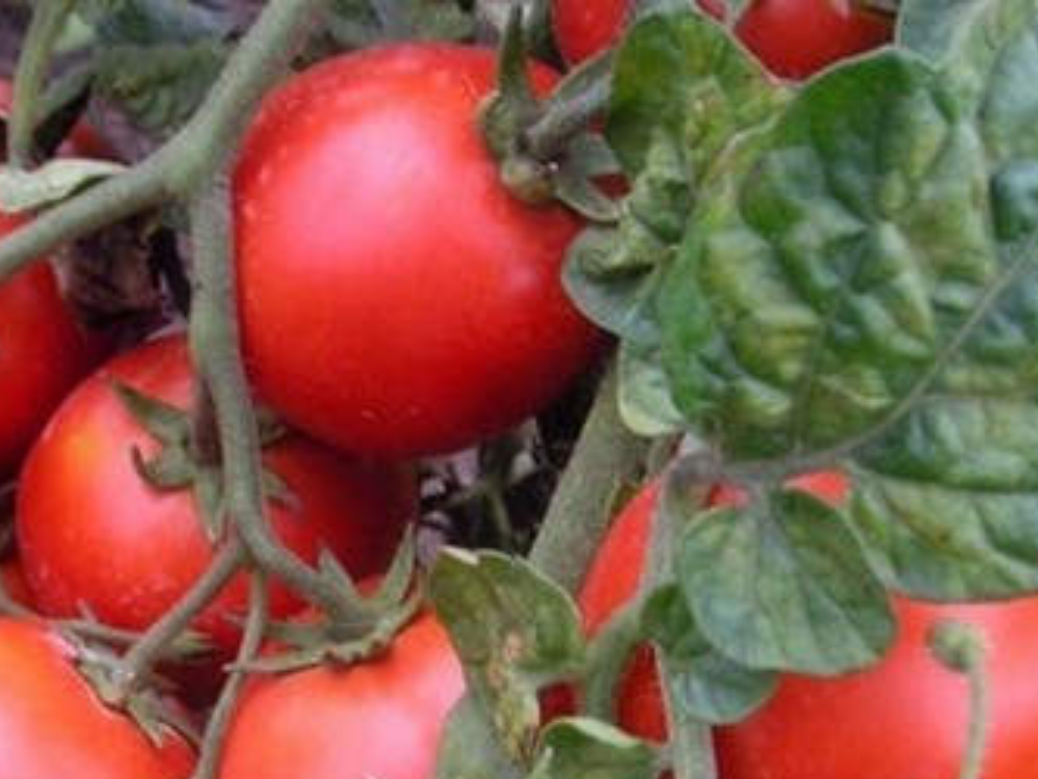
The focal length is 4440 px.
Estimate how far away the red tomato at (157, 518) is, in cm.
64.4
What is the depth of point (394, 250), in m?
0.609
